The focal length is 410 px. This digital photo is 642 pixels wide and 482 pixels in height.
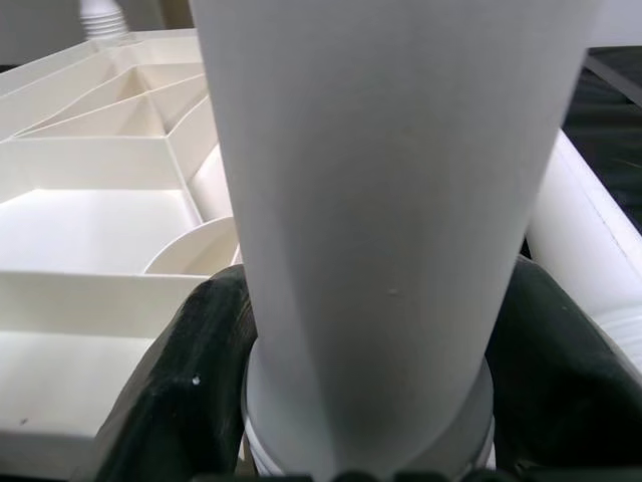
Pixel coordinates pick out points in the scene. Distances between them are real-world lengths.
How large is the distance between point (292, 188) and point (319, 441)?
39mm

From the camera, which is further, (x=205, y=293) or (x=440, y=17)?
(x=205, y=293)

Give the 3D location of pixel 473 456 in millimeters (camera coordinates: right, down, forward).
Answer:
(23, 33, 60)

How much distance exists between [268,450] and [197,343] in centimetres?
2.1

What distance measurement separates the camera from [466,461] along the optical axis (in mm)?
60

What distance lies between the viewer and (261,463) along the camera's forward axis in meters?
0.065

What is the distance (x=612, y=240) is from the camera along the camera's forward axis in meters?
0.159

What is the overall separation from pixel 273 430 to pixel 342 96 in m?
0.051

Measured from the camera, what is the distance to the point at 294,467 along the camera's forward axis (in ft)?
0.210

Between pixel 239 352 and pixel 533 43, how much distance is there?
5.8cm

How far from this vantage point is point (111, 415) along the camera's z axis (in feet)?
0.189

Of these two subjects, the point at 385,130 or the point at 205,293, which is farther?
the point at 205,293

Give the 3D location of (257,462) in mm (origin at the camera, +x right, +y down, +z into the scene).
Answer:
(-10, 37, 66)

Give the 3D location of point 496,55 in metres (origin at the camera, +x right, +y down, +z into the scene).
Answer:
(0.020, -0.020, 0.045)

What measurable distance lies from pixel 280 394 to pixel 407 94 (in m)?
0.046

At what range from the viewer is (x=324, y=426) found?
0.061 m

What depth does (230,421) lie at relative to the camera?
60mm

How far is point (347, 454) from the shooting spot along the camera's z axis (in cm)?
6.2

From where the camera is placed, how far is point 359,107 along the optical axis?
0.159 feet
